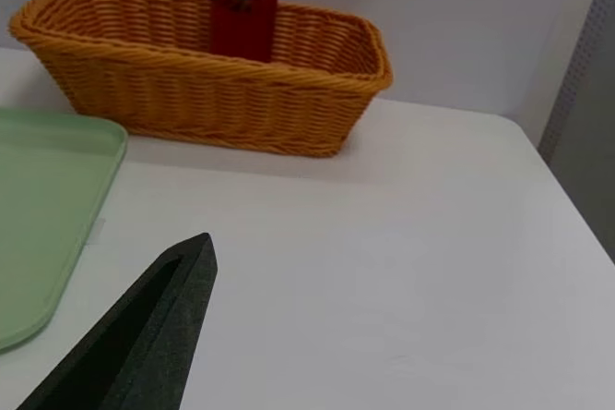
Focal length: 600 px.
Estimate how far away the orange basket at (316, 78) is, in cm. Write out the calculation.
Physical size ≈ 26.3 cm
Edges: (15, 37), (376, 92)
Apparent size = √((376 - 15)² + (92 - 37)²) = 365 px
Distance from the camera = focal length · physical size / apparent size = 600 · 26.3 / 365 = 43.2 cm
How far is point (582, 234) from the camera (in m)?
0.527
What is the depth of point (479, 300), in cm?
42.4
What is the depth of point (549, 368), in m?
0.382
